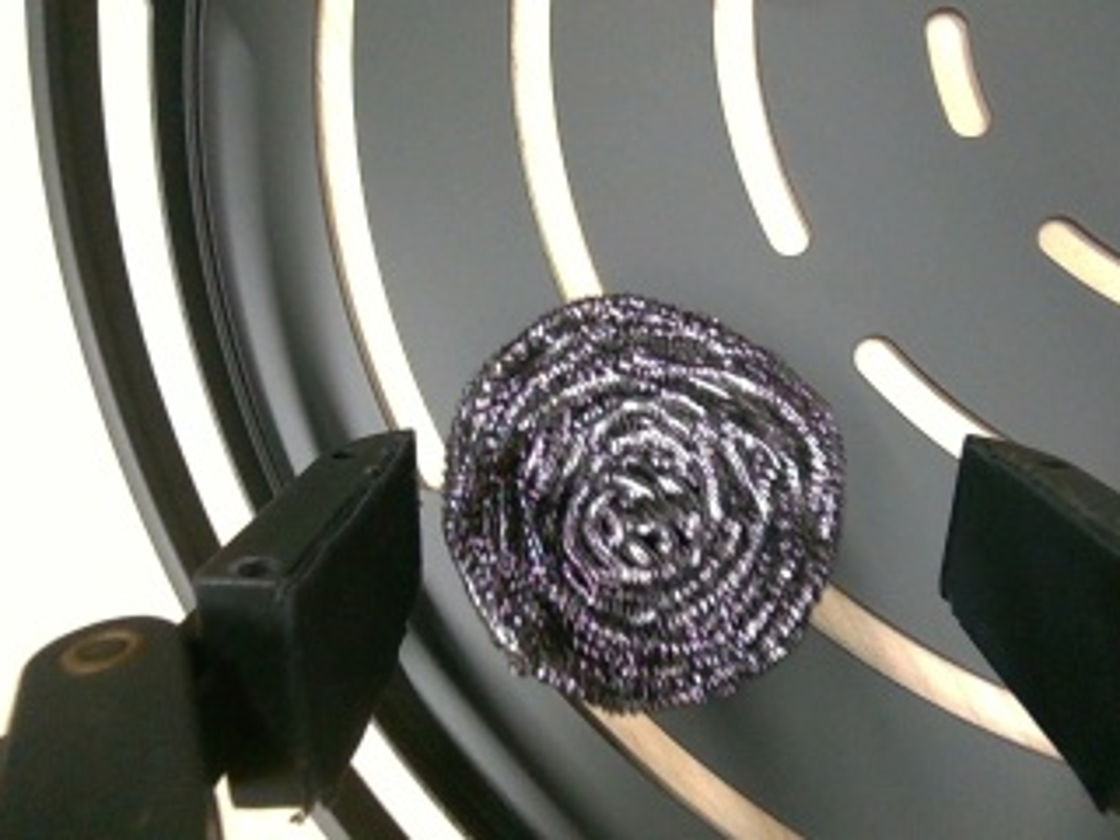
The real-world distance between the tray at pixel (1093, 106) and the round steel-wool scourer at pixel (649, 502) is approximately 0.12 metres.
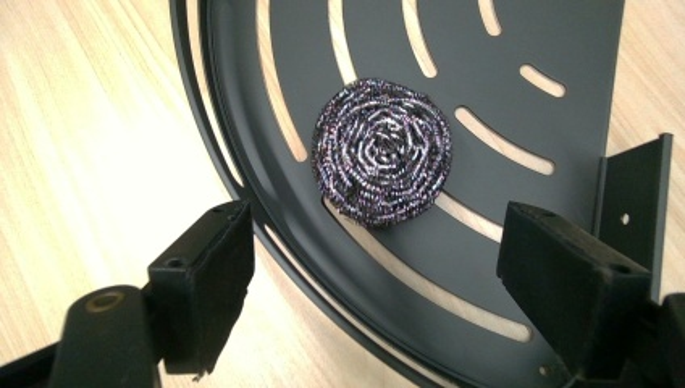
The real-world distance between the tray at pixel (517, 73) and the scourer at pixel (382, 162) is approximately 0.10 metres.
